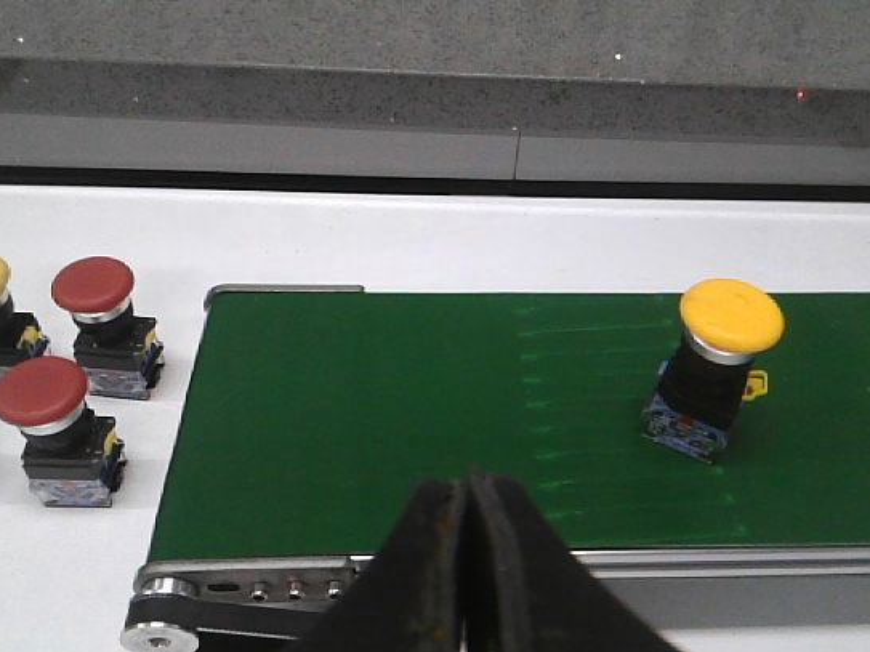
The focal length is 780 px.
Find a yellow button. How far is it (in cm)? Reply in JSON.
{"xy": [733, 316], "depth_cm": 30.7}
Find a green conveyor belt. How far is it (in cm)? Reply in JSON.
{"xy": [329, 401], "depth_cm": 35.4}
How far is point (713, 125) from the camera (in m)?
0.54
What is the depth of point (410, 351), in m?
0.38
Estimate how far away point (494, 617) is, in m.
0.09
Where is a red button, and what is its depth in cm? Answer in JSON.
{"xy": [95, 284], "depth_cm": 38.8}
